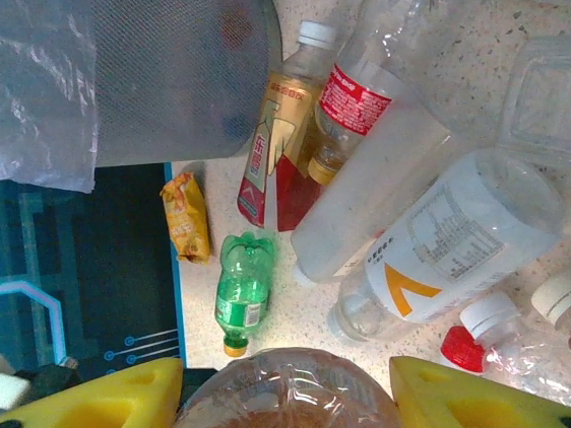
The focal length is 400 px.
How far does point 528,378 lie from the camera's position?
0.245 m

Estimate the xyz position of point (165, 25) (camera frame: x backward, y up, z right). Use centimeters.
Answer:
(-34.6, 16.2, -10.4)

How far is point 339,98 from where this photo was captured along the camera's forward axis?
280 mm

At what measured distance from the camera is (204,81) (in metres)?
0.384

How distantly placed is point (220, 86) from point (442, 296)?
0.286m

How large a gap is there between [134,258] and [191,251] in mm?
189

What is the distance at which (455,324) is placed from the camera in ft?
0.930

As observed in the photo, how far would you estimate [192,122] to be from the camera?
0.401 meters

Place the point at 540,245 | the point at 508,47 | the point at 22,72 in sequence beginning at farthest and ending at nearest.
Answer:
the point at 22,72
the point at 508,47
the point at 540,245

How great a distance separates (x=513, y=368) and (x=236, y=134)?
1.105ft

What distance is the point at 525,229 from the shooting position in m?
0.189

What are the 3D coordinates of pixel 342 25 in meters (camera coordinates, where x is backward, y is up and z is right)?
(-0.355, 0.166, 0.050)

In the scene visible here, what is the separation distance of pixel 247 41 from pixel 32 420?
0.400 m

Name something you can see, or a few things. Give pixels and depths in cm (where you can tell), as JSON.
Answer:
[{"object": "green bottle", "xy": [243, 291], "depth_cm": 45.1}, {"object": "orange-marked clear bottle", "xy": [453, 240]}]

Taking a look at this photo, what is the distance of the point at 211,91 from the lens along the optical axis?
39.3 cm

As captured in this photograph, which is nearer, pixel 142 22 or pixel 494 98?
pixel 494 98

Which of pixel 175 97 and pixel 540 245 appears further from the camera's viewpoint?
pixel 175 97

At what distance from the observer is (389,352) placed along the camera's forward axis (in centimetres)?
33.7
